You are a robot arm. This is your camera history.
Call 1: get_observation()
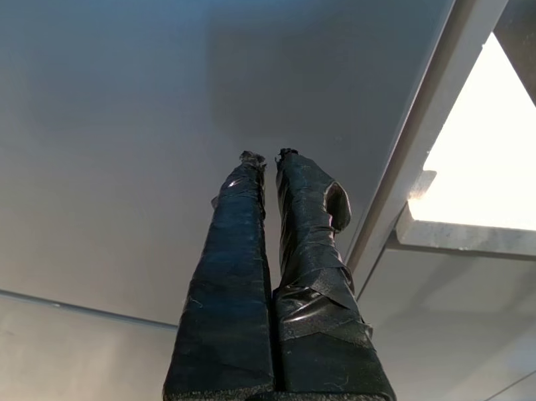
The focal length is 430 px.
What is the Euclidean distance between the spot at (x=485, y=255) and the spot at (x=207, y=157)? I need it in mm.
365 mm.
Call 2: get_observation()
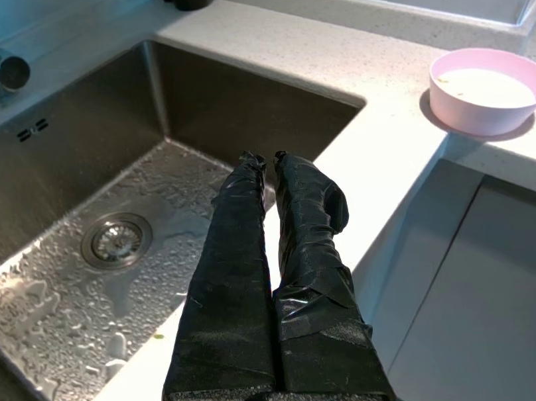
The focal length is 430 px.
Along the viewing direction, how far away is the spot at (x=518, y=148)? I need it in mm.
482 mm.
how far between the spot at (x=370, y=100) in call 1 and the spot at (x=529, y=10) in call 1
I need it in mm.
753 mm.
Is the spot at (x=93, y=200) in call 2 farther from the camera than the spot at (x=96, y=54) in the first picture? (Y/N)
Y.
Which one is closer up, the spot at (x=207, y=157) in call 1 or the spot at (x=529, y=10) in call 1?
The spot at (x=207, y=157) in call 1.
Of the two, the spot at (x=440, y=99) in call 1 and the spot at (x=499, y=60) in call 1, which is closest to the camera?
The spot at (x=440, y=99) in call 1.
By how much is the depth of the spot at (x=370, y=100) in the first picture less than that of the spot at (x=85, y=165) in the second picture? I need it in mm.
515 mm.
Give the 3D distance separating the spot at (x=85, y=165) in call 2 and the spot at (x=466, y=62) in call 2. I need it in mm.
563 mm.
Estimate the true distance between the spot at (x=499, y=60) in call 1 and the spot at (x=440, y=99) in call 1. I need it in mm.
326 mm.
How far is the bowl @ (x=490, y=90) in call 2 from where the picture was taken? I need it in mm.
524 mm.
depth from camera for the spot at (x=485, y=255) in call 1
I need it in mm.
466 mm.
